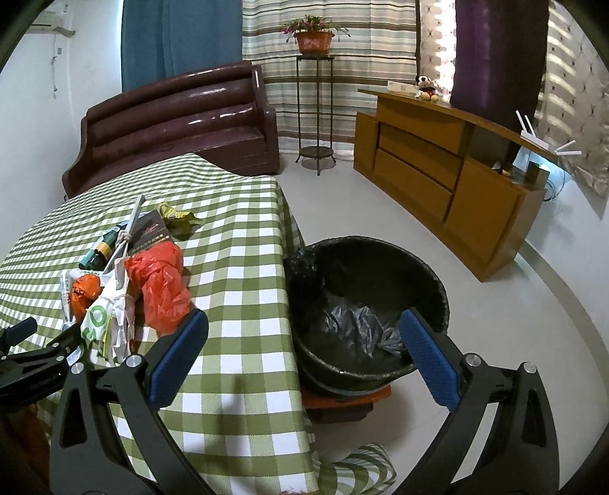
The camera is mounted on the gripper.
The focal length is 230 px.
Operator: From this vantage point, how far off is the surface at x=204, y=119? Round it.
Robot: The camera is 65 inches from the surface at x=204, y=119.
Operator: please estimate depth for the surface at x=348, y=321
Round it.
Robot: It's 14 inches away.
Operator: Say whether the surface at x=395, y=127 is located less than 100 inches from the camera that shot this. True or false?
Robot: True.
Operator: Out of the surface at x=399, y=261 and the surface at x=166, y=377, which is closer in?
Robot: It looks like the surface at x=166, y=377 is nearer.
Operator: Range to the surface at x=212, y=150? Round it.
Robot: 58 inches from the camera.
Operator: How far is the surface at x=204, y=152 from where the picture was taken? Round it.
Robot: That's 58 inches.
